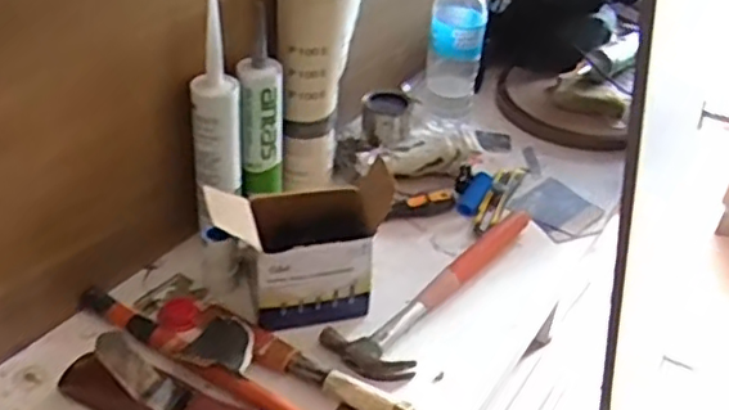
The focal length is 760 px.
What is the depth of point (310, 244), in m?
0.75
